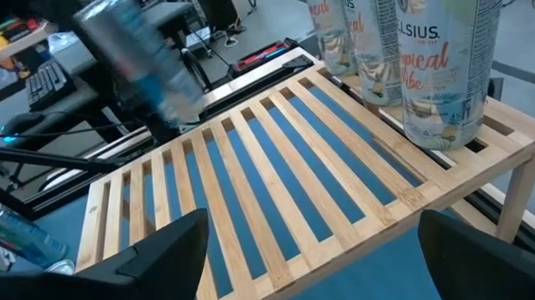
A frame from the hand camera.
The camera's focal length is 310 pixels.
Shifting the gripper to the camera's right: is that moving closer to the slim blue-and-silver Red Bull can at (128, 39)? no
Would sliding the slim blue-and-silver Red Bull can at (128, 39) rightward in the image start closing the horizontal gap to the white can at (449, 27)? yes
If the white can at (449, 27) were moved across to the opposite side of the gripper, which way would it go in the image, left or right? left
